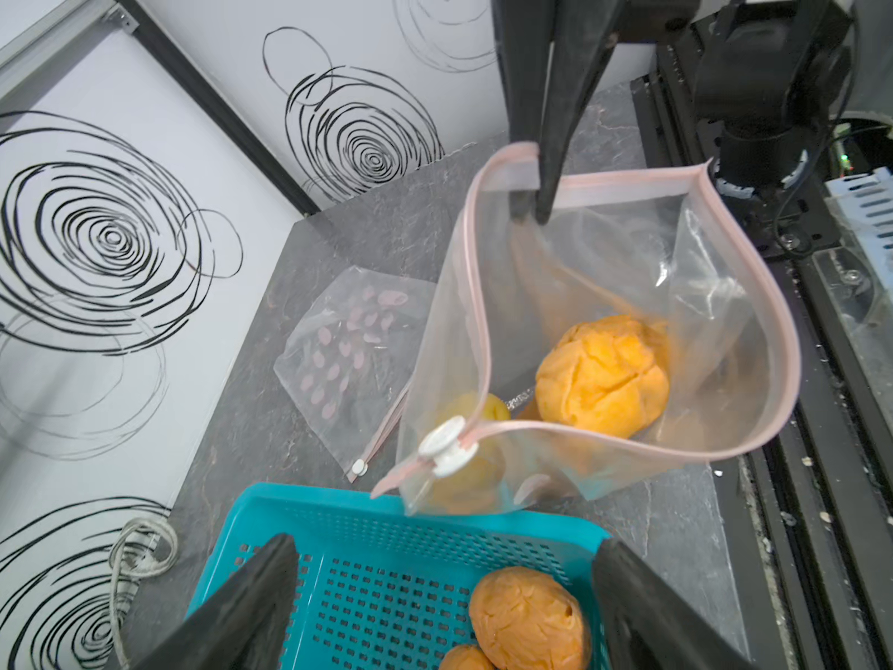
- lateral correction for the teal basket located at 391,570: Left
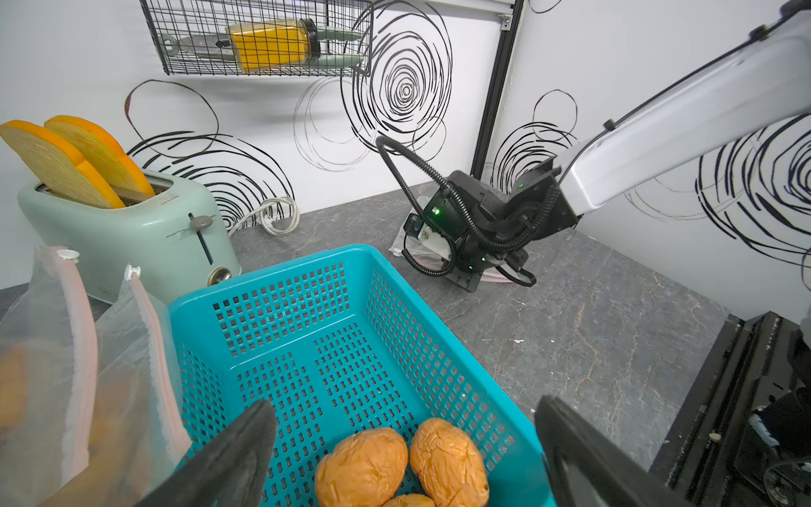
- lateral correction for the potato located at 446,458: Right
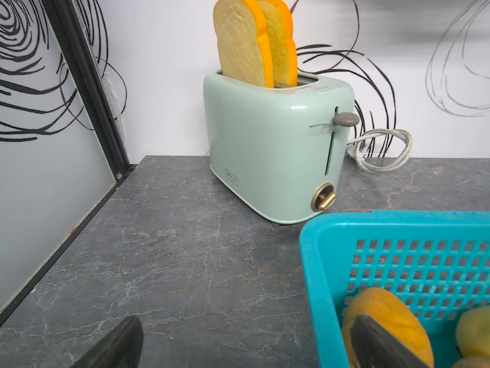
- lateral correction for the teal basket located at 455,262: Right
